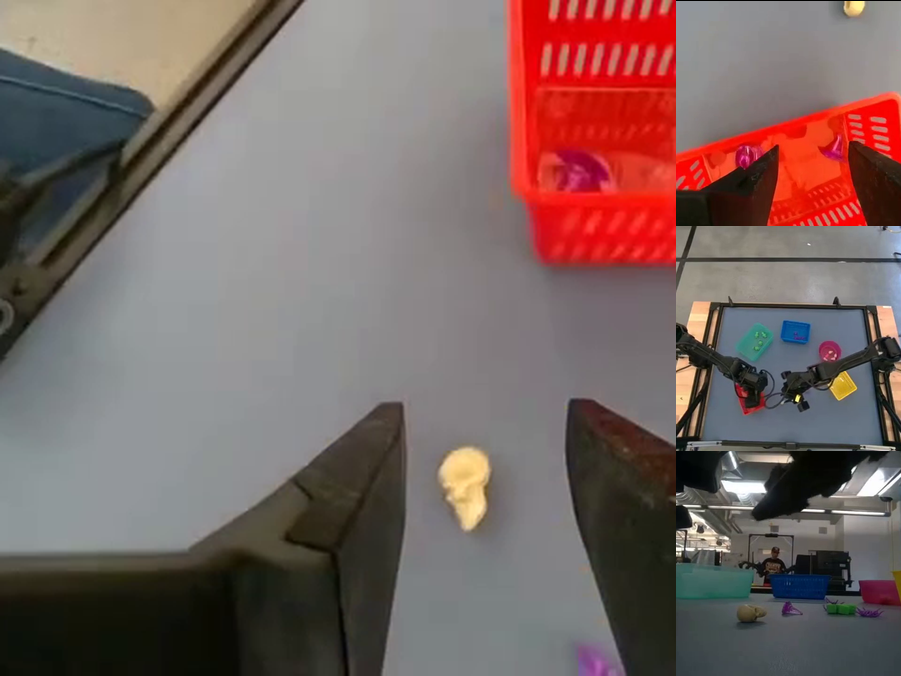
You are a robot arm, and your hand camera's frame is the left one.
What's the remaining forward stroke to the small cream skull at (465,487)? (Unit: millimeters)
It's 66 mm.

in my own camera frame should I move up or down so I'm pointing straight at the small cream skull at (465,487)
Head down to aim at the small cream skull at (465,487).

